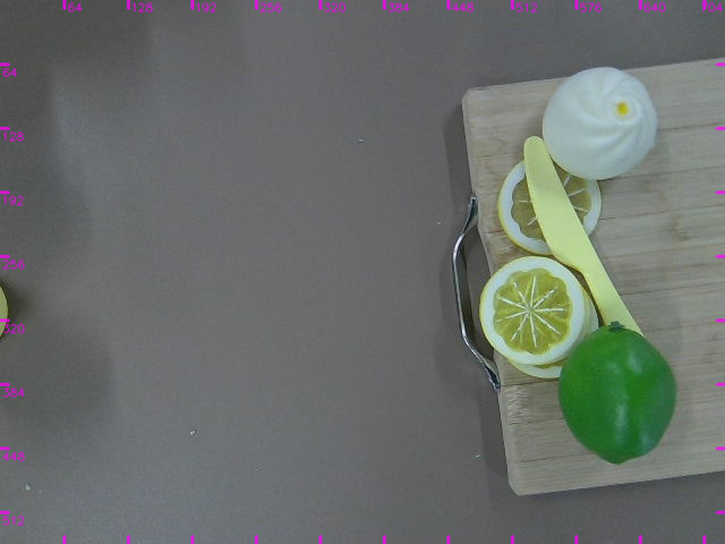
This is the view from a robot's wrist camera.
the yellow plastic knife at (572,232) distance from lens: 29 cm
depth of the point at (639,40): 32 cm
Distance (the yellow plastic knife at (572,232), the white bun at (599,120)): 6 cm
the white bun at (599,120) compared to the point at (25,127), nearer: The white bun at (599,120)
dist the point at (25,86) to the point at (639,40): 38 cm
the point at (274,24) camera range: 32 cm
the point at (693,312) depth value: 30 cm
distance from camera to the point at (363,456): 32 cm
